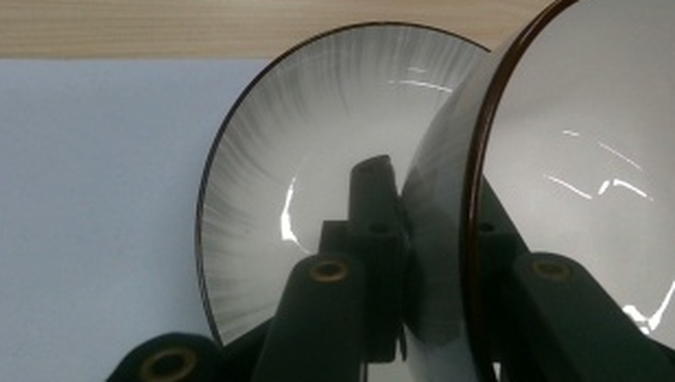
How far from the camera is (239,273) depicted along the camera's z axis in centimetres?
16.0

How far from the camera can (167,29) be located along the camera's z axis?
0.738 ft

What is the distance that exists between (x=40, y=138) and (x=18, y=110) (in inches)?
0.51

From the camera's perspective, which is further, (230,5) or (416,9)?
(416,9)

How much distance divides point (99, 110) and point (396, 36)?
4.71 inches

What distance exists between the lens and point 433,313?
0.243 ft

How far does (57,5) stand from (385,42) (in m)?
0.146

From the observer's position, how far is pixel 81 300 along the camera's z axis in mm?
157

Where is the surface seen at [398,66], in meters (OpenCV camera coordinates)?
(0.027, -0.055, 0.204)

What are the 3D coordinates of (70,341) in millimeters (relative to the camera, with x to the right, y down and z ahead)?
(-81, 46, 152)

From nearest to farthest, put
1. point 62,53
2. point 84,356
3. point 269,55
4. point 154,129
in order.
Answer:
point 84,356
point 154,129
point 62,53
point 269,55

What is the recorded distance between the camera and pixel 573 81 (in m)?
0.106

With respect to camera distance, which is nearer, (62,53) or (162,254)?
(162,254)

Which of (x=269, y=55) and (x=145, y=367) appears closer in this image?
(x=145, y=367)

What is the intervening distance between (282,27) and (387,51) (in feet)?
0.242

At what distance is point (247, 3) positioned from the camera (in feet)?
0.801

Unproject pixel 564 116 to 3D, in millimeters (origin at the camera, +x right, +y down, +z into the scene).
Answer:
(58, -19, 117)

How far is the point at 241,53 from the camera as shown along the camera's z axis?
0.767 feet

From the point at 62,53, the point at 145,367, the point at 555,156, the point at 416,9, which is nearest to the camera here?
the point at 145,367

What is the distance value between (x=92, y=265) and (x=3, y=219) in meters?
0.030

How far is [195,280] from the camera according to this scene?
0.169 m

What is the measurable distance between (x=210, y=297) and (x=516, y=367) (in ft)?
0.319

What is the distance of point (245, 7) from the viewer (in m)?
0.243
